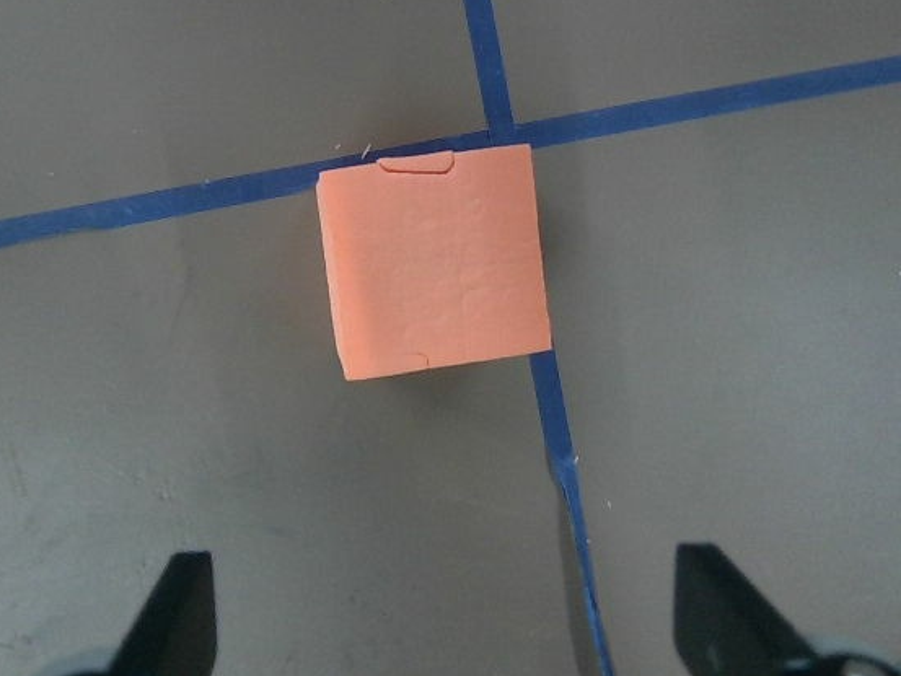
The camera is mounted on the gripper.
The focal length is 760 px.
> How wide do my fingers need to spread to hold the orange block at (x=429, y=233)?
6.1 cm
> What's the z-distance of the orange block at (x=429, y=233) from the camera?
21.2 cm
